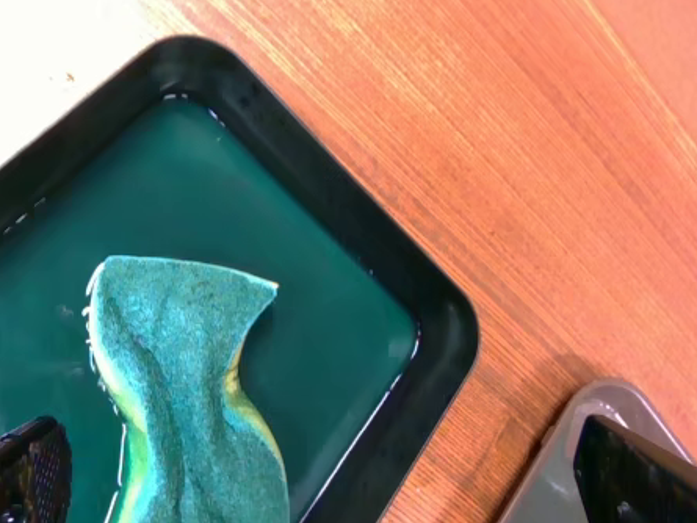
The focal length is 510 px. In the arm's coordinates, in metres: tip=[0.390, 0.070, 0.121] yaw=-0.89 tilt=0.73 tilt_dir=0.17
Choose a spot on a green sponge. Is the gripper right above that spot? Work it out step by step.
Green sponge: pixel (174, 309)
Going straight down, the gripper lands at: (208, 397)
Offset right in the image ≈ -0.014 m
Offset up in the image ≈ 0.032 m
Image right, in the arm's axes = (cos(yaw), sin(yaw)) = (cos(-0.89), sin(-0.89)) = (0.629, -0.777)
Image up, in the arm's axes = (-sin(yaw), cos(yaw)) = (0.777, 0.629)
Move = offset right × image right + offset up × image up = -0.014 × (0.629, -0.777) + 0.032 × (0.777, 0.629) = (0.016, 0.031) m
Target = tip + move = (0.390, 0.070) + (0.016, 0.031) = (0.406, 0.101) m
Distance to move = √(0.016² + 0.031²) = 0.035 m
Lined up (within 0.02 m)? 0.035 ≥ 0.02, so no
